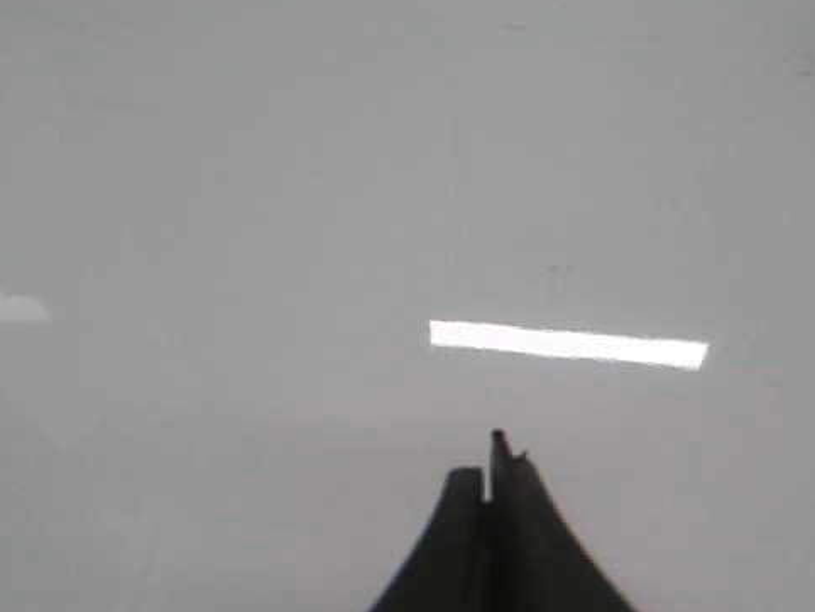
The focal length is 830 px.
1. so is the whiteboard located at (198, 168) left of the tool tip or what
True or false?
true
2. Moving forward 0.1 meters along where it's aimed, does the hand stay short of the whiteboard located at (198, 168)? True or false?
true
